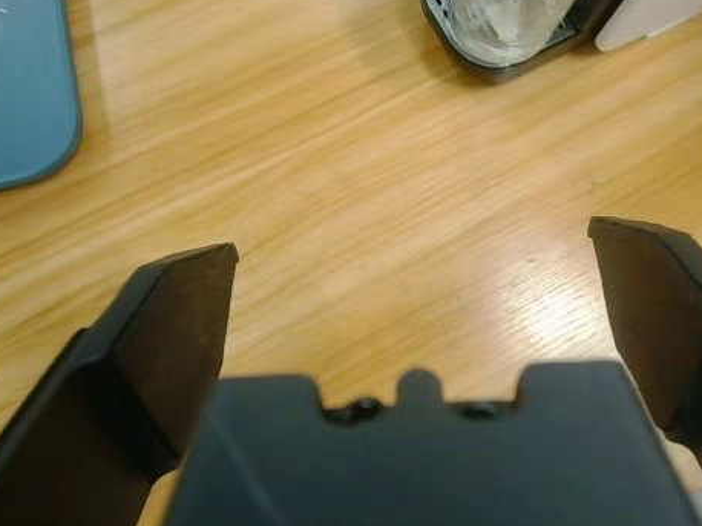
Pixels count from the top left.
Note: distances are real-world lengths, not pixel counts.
Operator: I want to know how far the spot at column 428, row 132 is from the spot at column 34, row 138. Tell me briefly.
Robot: approx 227 mm
Operator: Tell me the distance between the camera and the spot at column 428, row 132. Tell me briefly.
Robot: That's 284 mm.
Operator: Find the depth of the spot at column 587, row 184. Tell me briefly.
Robot: Its depth is about 276 mm.
Operator: I need to know: is the spot at column 150, row 200 over 100 mm from the camera? Yes or no?
Robot: Yes
Operator: Checking: how far is the spot at column 233, row 48 from my camera right now? Tell me briefly.
Robot: Roughly 295 mm.
Operator: Distance, the spot at column 233, row 48 to the spot at column 587, row 184? Tell me briefly.
Robot: Just about 237 mm.
Operator: Is the spot at column 26, row 384 in excess of 200 mm from the lens? Yes or no?
Robot: Yes
